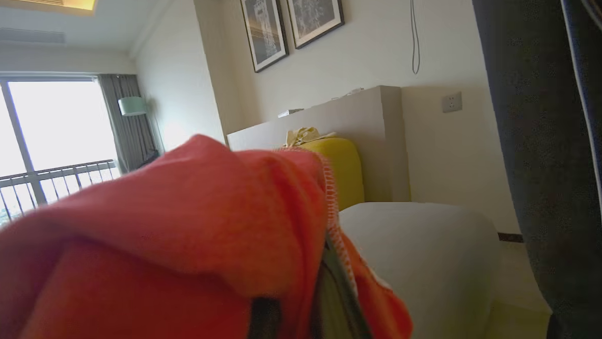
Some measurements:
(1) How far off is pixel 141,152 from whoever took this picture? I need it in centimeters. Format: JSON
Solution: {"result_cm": 318.3}
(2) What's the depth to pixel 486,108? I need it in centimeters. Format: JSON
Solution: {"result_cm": 116.9}
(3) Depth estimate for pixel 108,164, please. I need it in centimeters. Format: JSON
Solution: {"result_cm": 308.9}
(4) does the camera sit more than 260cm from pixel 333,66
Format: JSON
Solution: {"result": false}
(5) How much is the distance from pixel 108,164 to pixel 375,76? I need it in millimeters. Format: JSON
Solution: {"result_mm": 3323}
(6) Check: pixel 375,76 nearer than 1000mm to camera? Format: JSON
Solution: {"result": false}
